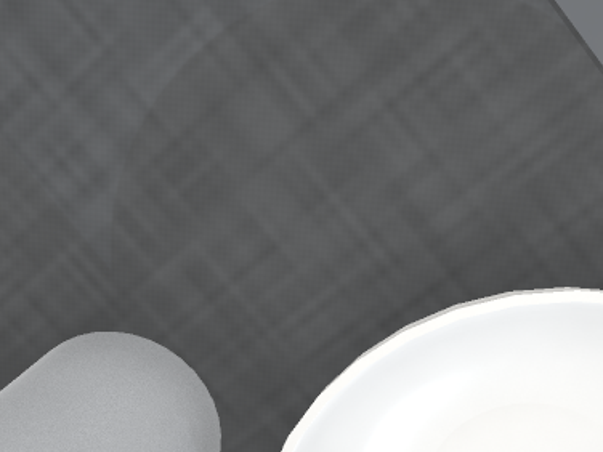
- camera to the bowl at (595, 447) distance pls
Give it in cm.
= 23.5
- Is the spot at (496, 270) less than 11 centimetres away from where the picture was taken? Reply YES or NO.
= NO.
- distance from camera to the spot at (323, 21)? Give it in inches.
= 8.7
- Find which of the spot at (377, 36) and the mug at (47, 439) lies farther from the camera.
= spot at (377, 36)
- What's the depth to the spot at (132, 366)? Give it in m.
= 0.229
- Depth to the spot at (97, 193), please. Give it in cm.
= 24.2
